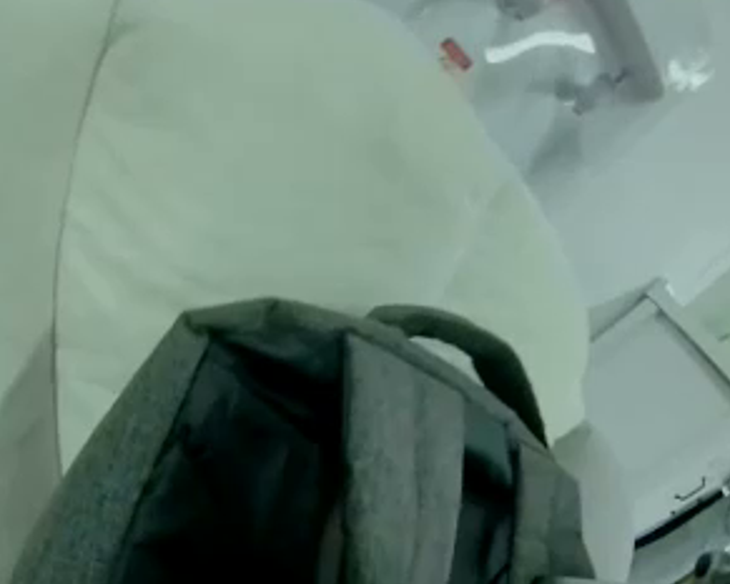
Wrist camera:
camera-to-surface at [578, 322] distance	33 cm
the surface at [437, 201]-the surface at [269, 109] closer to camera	the surface at [269, 109]
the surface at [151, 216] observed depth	15 cm
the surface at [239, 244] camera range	16 cm
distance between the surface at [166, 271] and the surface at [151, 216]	2 cm
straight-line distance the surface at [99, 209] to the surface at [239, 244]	6 cm
